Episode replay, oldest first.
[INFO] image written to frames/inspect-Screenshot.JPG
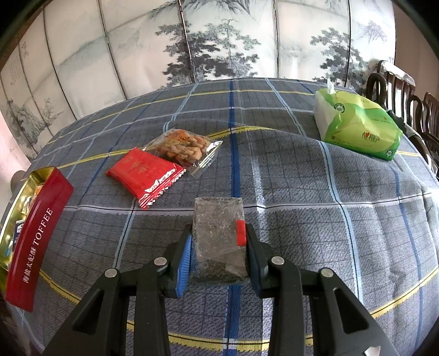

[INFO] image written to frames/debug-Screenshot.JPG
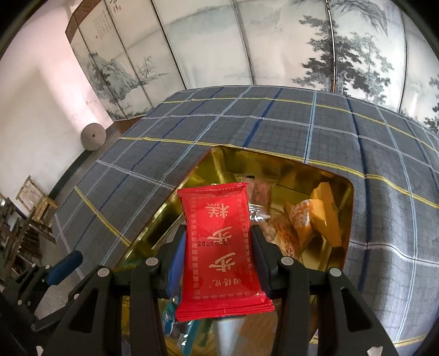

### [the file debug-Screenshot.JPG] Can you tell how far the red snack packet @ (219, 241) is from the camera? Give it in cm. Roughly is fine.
11

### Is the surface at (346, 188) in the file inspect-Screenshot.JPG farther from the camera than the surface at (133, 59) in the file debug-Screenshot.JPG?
nope

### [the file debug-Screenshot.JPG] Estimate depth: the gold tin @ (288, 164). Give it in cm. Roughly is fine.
17

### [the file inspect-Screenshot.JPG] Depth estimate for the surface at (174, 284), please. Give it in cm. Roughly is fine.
6

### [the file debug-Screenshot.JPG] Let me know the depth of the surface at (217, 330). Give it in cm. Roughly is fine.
10

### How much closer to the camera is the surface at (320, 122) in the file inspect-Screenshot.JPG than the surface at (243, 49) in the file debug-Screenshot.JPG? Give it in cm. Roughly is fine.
53

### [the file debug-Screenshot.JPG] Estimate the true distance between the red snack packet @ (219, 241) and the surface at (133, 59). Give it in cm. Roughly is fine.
156

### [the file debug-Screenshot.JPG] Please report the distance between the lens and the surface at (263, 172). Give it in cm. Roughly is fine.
20

